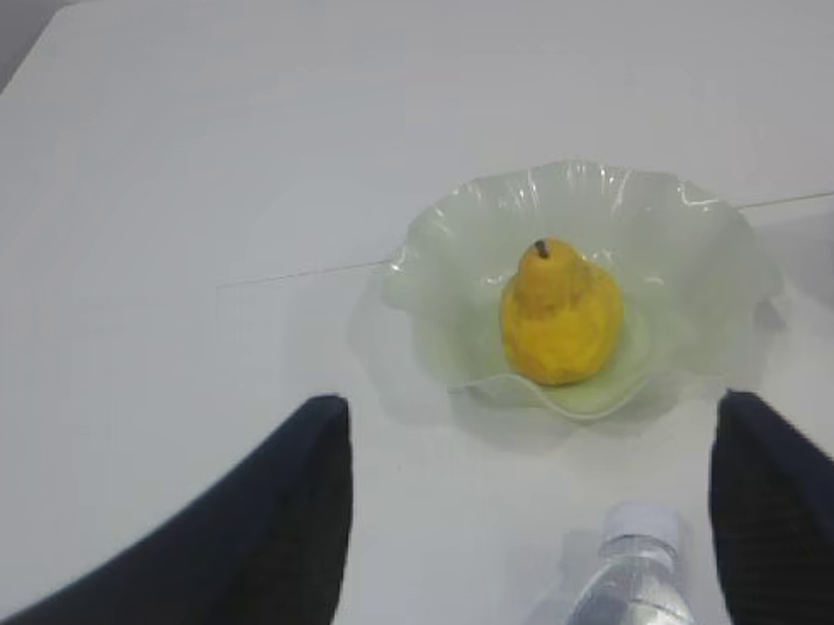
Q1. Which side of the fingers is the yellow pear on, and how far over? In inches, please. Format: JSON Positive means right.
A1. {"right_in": 0.8}

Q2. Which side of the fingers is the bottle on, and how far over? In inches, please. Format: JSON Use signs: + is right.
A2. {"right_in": 1.5}

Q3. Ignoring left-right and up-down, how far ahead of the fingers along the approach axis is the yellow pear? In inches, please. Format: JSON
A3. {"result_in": 11.3}

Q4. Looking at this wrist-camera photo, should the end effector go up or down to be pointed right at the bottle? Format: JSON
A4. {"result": "down"}

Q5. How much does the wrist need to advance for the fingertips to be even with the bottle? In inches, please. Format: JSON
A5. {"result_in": 5.3}

